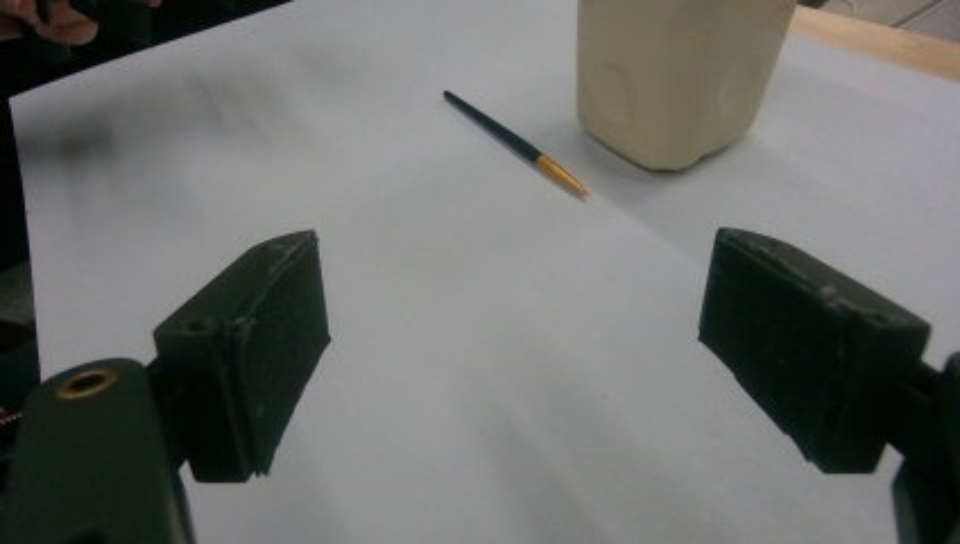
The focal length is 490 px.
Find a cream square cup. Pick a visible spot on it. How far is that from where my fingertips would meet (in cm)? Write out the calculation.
Where the fingertips would meet: pixel (518, 300), depth ~ 11.2 cm
Cream square cup: pixel (678, 75), depth ~ 22.3 cm
Ahead = object depth - fingertip depth = 22.3 - 11.2 = 11.1 cm
Right of the fingertips ~ 8.2 cm
Down from the fingertips ~ -9.6 cm
Straight-line distance = sqrt(ahead**2 + right**2 + down**2) = sqrt(11.1**2 + 8.2**2 + (-9.6)**2) = 16.8 cm
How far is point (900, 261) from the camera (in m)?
0.208
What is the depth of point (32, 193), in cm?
33.2
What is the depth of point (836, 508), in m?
0.150
